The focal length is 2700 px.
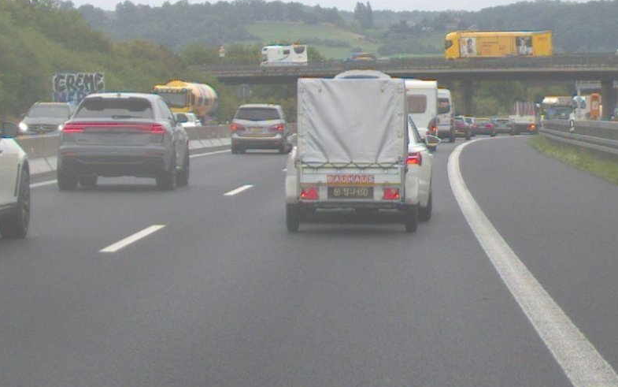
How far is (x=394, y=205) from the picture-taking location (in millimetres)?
31348

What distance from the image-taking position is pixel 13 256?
25951 millimetres

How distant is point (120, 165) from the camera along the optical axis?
4609 cm

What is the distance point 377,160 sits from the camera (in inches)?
1199

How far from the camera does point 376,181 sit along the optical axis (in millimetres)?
30451

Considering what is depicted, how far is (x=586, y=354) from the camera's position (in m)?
16.3

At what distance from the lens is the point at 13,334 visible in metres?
17.7

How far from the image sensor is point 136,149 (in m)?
46.0

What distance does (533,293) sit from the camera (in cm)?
2146
